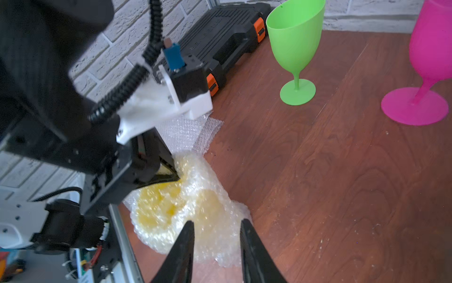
Horizontal and vertical move so the jaws point at the pink goblet, in cm?
Answer: 30.0 cm right, then 1.5 cm up
Give the along-axis distance from the fingertip plane to the pink goblet. In cm, please.
Answer: 19.1 cm
